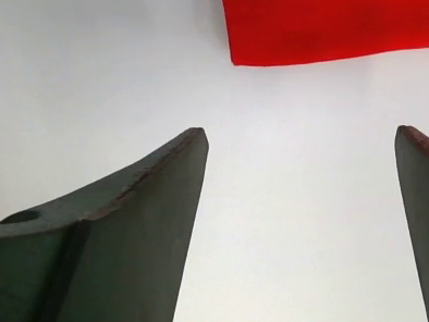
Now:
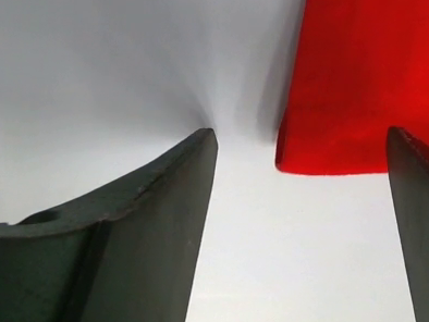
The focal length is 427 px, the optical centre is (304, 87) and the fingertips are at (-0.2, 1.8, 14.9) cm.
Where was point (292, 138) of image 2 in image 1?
[240, 38]
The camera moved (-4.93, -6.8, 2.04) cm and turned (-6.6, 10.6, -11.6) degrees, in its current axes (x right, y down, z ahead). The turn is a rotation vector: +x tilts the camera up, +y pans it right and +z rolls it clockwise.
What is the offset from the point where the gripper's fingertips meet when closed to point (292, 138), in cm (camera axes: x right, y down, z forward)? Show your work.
Match in image 1: (240, 38)
Lens distortion: small
Without the rotation = (240, 38) rotated by (6.6, -10.6, 11.6) degrees = (171, -37)
Parallax in y = -37 - 138 = -175 px
Pixels from centre = -37 - 87 = -124 px
Depth = (focal length * move down - pixels from centre * move ahead) / parallax = (427 * (-6.8) - (-124) * 2.04) / (-175) = (-2903.6 - (-252.96)) / (-175) = -2650.64 / (-175) = 15.1 cm
Right of the camera = (x - centre x) * depth / focal length = (292 - 304) * 15.1 / 427 = -0.4 cm
Down from the camera = (y - centre y) * depth / focal length = (138 - 87) * 15.1 / 427 = 1.8 cm
Offset = (right, down, depth) - fingertips = (-0.4, 1.8, 15.1) - (-0.2, 1.8, 14.9) = (-0.2, 0.0, 0.2) cm
Between the fingers? yes
